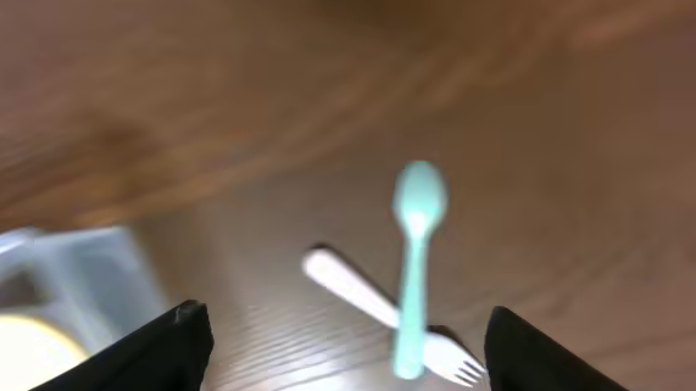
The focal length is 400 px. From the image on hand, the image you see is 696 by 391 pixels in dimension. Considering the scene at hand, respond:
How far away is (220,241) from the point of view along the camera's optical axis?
0.972 ft

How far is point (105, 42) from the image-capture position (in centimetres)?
28.7

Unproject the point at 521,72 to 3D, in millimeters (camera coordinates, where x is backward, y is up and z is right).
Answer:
(-287, 89, 126)

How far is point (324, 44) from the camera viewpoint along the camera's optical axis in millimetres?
287

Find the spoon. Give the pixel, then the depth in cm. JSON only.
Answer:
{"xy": [417, 238], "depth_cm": 29.3}

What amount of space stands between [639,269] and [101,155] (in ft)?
1.347

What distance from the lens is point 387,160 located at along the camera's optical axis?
11.48 inches

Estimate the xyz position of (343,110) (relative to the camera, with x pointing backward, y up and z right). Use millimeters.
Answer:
(-290, 63, -4)

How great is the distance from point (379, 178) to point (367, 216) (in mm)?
29

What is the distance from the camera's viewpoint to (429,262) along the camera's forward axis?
29.6cm

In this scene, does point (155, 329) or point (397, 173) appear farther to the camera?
point (397, 173)

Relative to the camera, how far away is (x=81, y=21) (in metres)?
0.286

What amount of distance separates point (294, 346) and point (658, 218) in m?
0.287

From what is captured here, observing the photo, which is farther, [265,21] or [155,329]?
[265,21]

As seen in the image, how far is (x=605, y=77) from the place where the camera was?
0.940 feet

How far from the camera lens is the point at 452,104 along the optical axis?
0.289 metres

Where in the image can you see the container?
(78, 278)

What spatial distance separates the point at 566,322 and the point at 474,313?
6.9 centimetres
